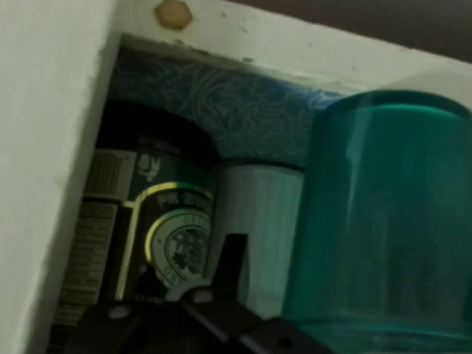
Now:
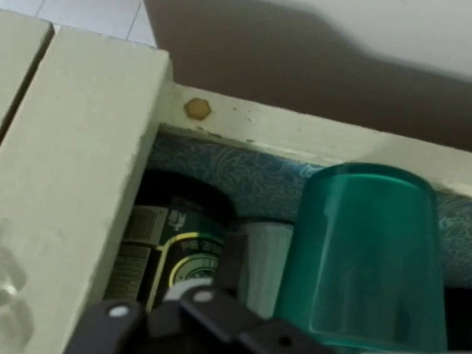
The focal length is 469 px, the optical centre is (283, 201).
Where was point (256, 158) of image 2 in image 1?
[254, 84]
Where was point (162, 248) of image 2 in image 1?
[133, 204]
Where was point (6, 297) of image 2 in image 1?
out of view
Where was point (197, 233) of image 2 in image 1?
[175, 184]
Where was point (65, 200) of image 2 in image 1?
out of view
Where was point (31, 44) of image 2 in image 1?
out of view
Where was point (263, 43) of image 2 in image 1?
out of view
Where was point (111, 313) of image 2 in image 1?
on the gripper
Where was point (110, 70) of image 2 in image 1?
out of view
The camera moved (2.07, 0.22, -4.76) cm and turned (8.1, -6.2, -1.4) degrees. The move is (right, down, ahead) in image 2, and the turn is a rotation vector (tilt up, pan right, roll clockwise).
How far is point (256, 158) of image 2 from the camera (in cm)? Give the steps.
Same point in image 1: (254, 84)
Lens distortion: small
With the camera's turn undone = (254, 84) rotated by (-8.1, 6.2, 1.4) degrees = (307, 153)
Parallax in x = 307 - 256 = 51 px
Pixels from centre = 307 - 283 = 24 px
Depth = (focal length × move right - pixels from centre × move ahead) / parallax = (469 × 2.07 - 24 × (-4.76)) / 51 = (970.83 - (-114.24)) / 51 = 1085.07 / 51 = 21.3 cm
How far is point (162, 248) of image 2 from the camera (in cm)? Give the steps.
Same point in image 1: (133, 204)
Lens distortion: small
With the camera's turn undone = (133, 204) rotated by (-8.1, 6.2, 1.4) degrees = (185, 267)
Parallax in x = 185 - 162 = 23 px
Pixels from centre = 185 - 283 = -98 px
Depth = (focal length × move right - pixels from centre × move ahead) / parallax = (469 × 2.07 - (-98) × (-4.76)) / 23 = (970.83 - 466.48) / 23 = 504.35 / 23 = 21.9 cm
